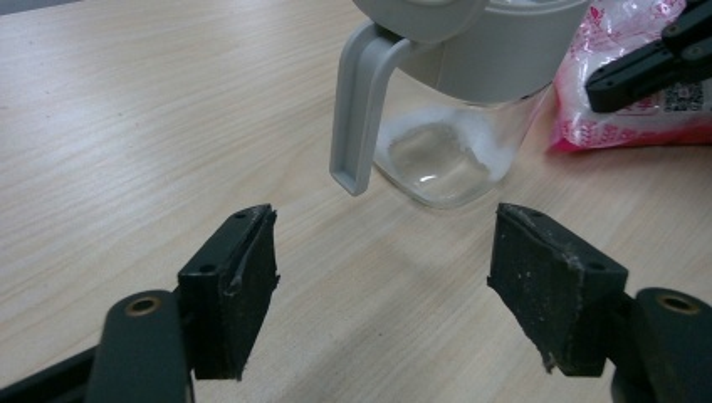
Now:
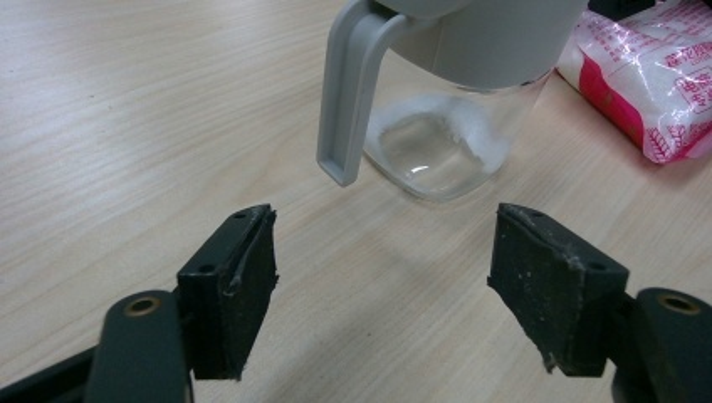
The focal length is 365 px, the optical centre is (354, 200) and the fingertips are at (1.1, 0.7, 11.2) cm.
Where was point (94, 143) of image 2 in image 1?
[124, 158]
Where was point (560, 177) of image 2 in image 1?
[563, 184]
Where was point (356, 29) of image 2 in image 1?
[366, 51]
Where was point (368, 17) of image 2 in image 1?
[376, 40]
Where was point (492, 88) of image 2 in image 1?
[494, 102]
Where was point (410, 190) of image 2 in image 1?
[419, 198]
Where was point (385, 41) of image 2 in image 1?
[392, 62]
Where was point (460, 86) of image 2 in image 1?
[463, 101]
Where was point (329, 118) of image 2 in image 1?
[341, 132]
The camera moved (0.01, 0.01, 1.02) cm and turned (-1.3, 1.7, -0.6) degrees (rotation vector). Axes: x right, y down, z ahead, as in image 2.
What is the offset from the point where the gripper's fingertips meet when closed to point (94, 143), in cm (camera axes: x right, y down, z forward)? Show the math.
Match in image 1: (124, 158)
Lens distortion: small
Corrected for the turn = (124, 158) rotated by (1.3, -1.7, 0.6) degrees = (108, 146)
Disparity in x = 108 - 94 = 14 px
Pixels from centre = 108 - 354 = -246 px
Depth = (focal length × move right - pixels from centre × move ahead) / disparity = (365 × 0.01 - (-246) × 1.02) / 14 = (3.65 - (-250.92)) / 14 = 254.57 / 14 = 18.2 cm
Right of the camera = (x - centre x) × depth / focal length = (94 - 354) × 18.2 / 365 = -13.0 cm
Down from the camera = (y - centre y) × depth / focal length = (143 - 200) × 18.2 / 365 = -2.8 cm
Offset = (right, down, depth) - fingertips = (-13.0, -2.8, 18.2) - (1.1, 0.7, 11.2) = (-14.1, -3.5, 7.0) cm
Between the fingers? no
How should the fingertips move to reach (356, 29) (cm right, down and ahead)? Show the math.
Match in image 1: (366, 51)
Lens distortion: small, but the shift is too small to rely on once the turn is undone
Estimated depth ≈ 12.5 cm
Right of the camera = (x - centre x) × depth / focal length = (356 - 354) × 12.5 / 365 = 0.1 cm
Down from the camera = (y - centre y) × depth / focal length = (29 - 200) × 12.5 / 365 = -5.9 cm
Offset = (right, down, depth) - fingertips = (0.1, -5.9, 12.5) - (1.1, 0.7, 11.2) = (-1.0, -6.6, 1.3) cm
Between the fingers? no
